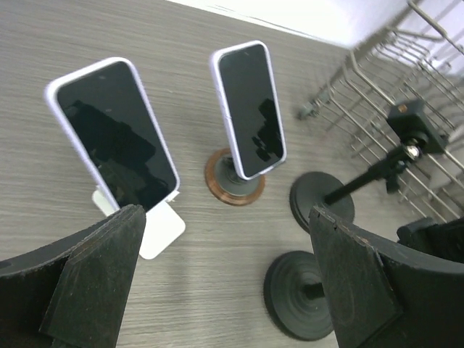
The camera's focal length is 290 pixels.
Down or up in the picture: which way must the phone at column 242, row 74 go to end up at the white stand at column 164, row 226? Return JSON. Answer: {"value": "down"}
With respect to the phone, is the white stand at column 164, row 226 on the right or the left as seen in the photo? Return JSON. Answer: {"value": "left"}
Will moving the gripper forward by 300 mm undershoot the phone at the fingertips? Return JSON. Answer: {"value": false}
